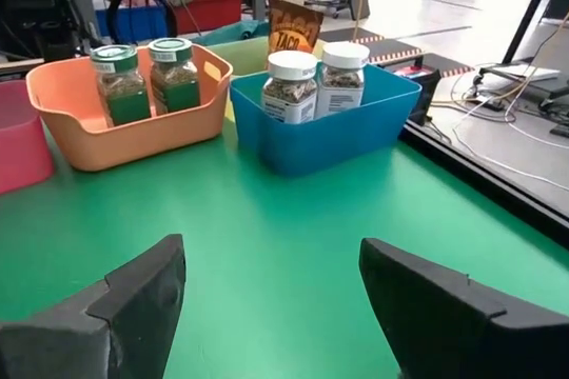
Q: How far away from the fingertips is the orange tray at x=99, y=146?
A: 28.0 centimeters
Q: Compute the distance from the fingertips to the green-lidded jar at x=174, y=82.
A: 28.5 centimeters
Q: Is the blue tray at x=298, y=148 sitting left or right of the fingertips?
A: right
Q: How far must you still advance to be level with the blue tray at x=298, y=148?
A: 22.3 centimeters
